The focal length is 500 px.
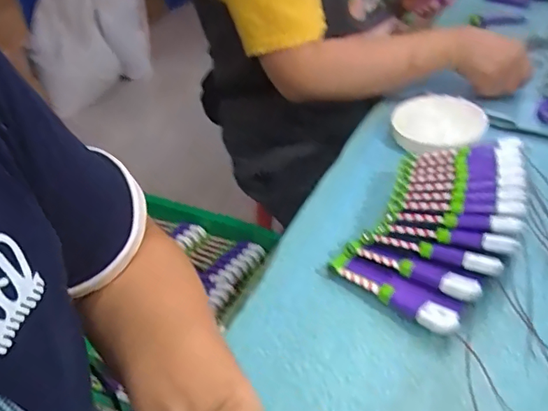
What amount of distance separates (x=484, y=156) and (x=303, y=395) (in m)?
0.298

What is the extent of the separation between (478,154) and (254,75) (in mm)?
489

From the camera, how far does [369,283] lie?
0.425m

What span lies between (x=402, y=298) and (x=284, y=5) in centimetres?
44.9

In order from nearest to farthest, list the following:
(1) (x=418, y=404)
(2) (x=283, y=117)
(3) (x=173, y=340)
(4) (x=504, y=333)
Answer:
(3) (x=173, y=340)
(1) (x=418, y=404)
(4) (x=504, y=333)
(2) (x=283, y=117)

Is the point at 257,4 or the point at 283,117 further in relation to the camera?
the point at 283,117

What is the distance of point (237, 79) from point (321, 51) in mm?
256

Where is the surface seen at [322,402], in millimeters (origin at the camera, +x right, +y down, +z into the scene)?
(36, 145, 361)

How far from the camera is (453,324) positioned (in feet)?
1.244

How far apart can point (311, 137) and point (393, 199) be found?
397 mm

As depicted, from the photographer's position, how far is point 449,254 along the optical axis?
0.420 metres

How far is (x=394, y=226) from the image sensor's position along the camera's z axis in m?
0.456

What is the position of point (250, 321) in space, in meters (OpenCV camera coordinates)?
(-0.020, 0.100, 0.428)

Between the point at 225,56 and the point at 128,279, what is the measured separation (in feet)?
2.171

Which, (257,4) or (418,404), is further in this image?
(257,4)

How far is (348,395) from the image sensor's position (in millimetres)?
362

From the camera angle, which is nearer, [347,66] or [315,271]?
[315,271]

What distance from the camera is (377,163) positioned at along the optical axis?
1.947 feet

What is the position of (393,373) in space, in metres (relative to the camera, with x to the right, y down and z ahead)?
(0.090, 0.128, 0.371)

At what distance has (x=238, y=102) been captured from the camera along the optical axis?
924 millimetres

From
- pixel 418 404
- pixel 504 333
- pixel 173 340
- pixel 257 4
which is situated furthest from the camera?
pixel 257 4

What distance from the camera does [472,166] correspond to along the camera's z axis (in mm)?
489

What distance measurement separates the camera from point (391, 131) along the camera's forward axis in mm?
609
